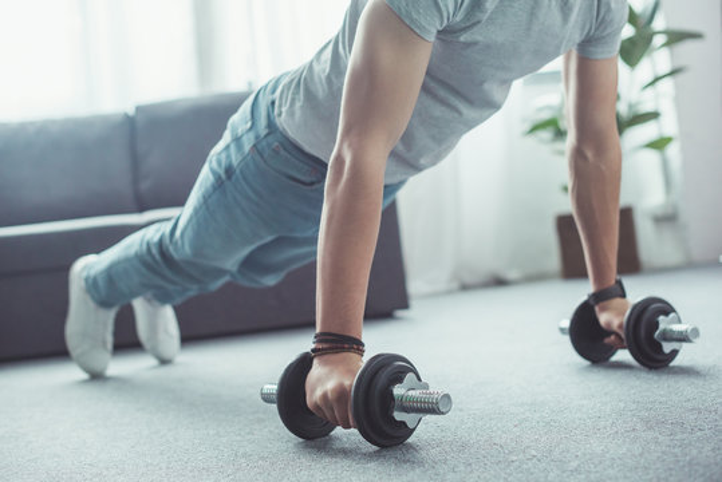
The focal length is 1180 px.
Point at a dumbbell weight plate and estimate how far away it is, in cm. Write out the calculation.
Pixel: (381, 399)
Endpoints: (378, 446), (383, 354)
Span in the image = √((383 − 378)² + (446 − 354)²) = 92 px
True span ≈ 12.8 cm
Distance from the camera = focal length × true span ÷ span in the image = 1180 × 12.8 ÷ 92 = 164.2 cm
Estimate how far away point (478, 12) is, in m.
1.752
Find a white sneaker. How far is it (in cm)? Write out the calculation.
Pixel: (87, 323)
Endpoints: (78, 259), (95, 375)
Span in the image = √((95 − 78)² + (375 − 259)²) = 117 px
True span ≈ 26.3 cm
Distance from the camera = focal length × true span ÷ span in the image = 1180 × 26.3 ÷ 117 = 265.2 cm
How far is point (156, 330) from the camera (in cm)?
274.8
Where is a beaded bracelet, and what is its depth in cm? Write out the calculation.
Pixel: (335, 351)
Endpoints: (311, 351), (363, 350)
Span in the image = √((363 − 311)² + (351 − 350)²) = 52 px
True span ≈ 7.5 cm
Distance from the camera = focal length × true span ÷ span in the image = 1180 × 7.5 ÷ 52 = 170.2 cm
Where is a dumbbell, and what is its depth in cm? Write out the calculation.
Pixel: (370, 400)
Endpoints: (261, 398), (450, 400)
Span in the image = √((450 − 261)² + (400 − 398)²) = 189 px
True span ≈ 26.2 cm
Distance from the camera = focal length × true span ÷ span in the image = 1180 × 26.2 ÷ 189 = 163.6 cm
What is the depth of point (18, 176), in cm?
379.6
